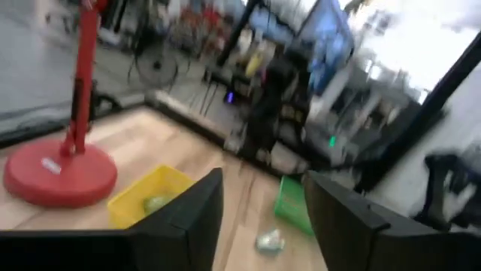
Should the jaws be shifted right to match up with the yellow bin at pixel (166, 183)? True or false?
false

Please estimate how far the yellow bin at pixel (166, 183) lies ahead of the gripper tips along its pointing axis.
31.2 centimeters

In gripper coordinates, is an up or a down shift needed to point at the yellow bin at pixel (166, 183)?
down

